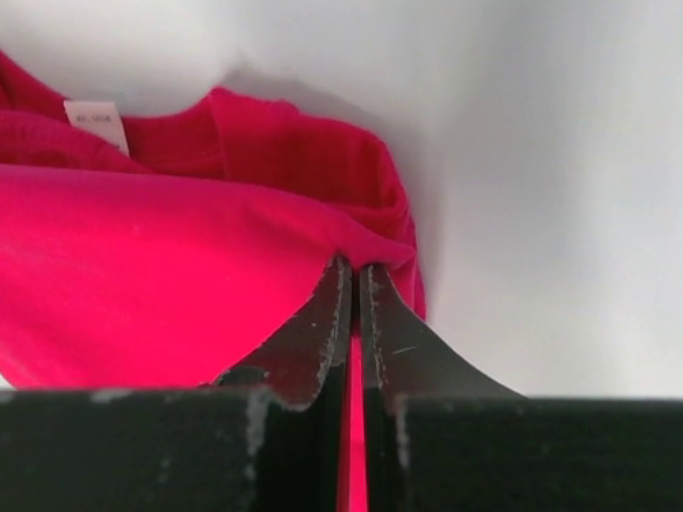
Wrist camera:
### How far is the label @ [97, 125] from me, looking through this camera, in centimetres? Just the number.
21.6

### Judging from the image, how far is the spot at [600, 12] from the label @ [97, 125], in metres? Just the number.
0.184

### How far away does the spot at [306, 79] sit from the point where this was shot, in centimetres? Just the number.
16.8

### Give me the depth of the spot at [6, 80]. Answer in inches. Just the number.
9.4

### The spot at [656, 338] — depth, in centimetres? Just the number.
14.7

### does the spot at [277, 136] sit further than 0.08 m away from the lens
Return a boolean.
True

